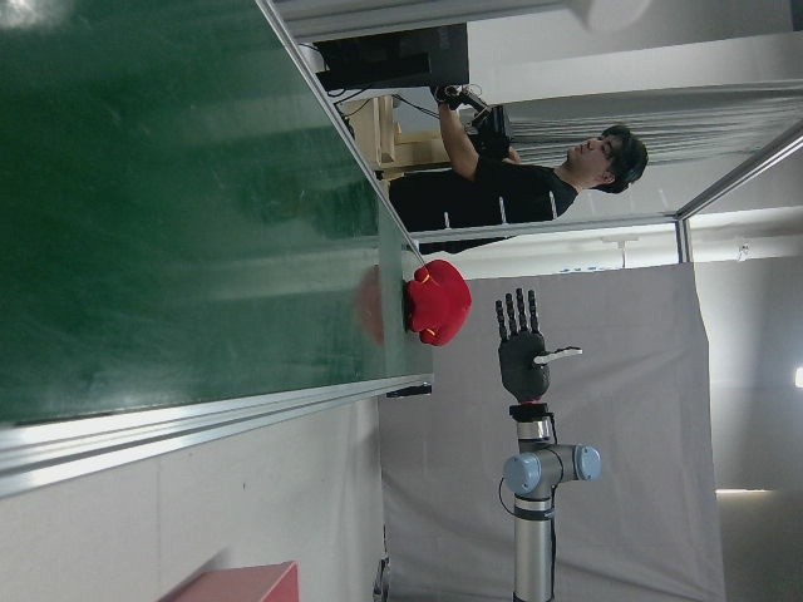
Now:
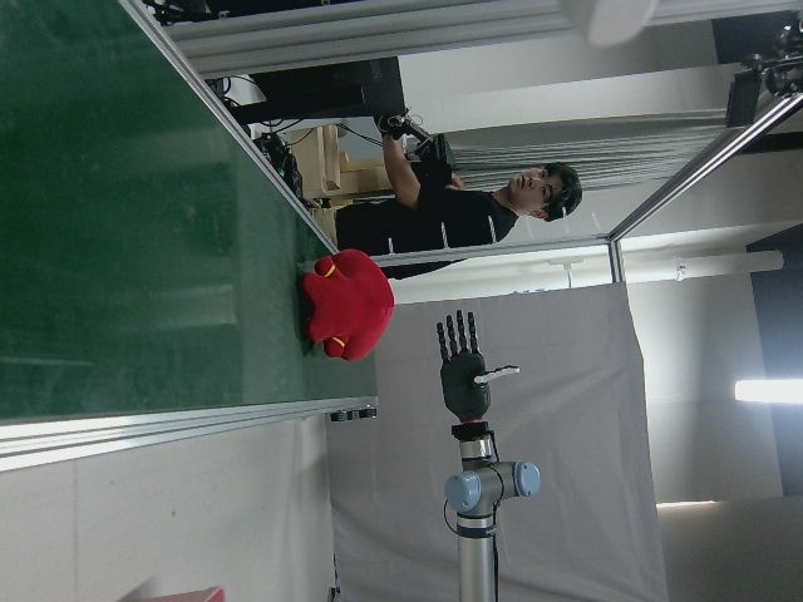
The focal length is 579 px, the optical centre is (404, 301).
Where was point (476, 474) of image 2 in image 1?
[535, 456]
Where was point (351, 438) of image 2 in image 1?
[404, 412]
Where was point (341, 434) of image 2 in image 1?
[394, 408]
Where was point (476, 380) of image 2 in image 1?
[535, 360]
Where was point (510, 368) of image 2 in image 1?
[571, 349]
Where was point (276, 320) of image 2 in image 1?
[355, 297]
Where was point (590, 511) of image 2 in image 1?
[646, 496]
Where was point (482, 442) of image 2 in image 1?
[540, 423]
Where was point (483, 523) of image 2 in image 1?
[542, 506]
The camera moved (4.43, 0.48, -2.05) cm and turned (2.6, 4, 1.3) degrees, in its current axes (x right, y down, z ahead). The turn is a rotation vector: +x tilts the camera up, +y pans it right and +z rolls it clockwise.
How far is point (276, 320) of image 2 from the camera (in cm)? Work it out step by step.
In image 1: (355, 297)
Lens distortion: small
Corrected for the turn = (355, 297) rotated by (-2.6, -4, -1.3) degrees = (314, 325)
Shift in x = 314 - 276 = 38 px
Pixels from centre = 314 - 404 = -90 px
Depth = (focal length · move right - pixels from centre · move ahead) / shift = (579 · 4.43 - (-90) · (-2.05)) / 38 = (2564.97 - 184.5) / 38 = 2380.47 / 38 = 62.6 cm
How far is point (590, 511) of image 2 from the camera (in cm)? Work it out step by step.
In image 1: (646, 496)
Lens distortion: small
Corrected for the turn = (646, 496) rotated by (-2.6, -4, -1.3) degrees = (608, 515)
Shift in x = 608 - 590 = 18 px
Pixels from centre = 608 - 404 = 204 px
Depth = (focal length · move right - pixels from centre · move ahead) / shift = (579 · 4.43 - 204 · (-2.05)) / 18 = (2564.97 - (-418.2)) / 18 = 2983.17 / 18 = 165.7 cm
